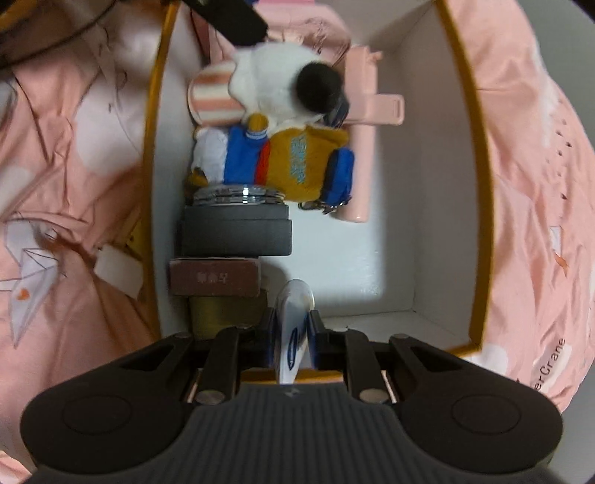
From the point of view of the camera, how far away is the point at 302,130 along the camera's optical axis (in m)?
0.198

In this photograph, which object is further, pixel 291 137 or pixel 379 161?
pixel 379 161

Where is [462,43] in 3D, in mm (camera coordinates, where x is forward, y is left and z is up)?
(144, -132, 162)

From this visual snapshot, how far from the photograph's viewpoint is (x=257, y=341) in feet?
0.302

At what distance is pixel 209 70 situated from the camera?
0.176m

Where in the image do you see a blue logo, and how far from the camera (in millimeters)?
(292, 349), 119 millimeters

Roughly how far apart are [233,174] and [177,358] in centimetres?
16.0

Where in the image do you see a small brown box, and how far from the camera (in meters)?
(214, 277), 0.174 meters

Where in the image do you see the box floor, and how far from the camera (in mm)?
[345,253], 263 mm

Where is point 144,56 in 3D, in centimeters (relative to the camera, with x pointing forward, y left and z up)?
(19.7, 14.7, 19.1)

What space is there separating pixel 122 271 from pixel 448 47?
0.346 m

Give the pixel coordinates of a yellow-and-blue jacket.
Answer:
(293, 159)

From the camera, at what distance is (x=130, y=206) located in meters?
0.221

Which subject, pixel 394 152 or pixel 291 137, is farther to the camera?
pixel 394 152

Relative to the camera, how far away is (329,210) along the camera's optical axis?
0.248 meters

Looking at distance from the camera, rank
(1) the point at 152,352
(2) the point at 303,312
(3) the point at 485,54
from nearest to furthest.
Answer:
(1) the point at 152,352, (2) the point at 303,312, (3) the point at 485,54

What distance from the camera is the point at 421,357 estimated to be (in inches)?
2.96

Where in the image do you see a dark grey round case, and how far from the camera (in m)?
(235, 231), 0.183 m

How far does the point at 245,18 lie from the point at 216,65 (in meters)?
0.099

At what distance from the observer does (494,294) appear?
268mm

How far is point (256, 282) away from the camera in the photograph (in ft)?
0.584

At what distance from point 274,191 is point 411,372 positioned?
0.494ft

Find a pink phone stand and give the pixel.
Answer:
[366, 108]
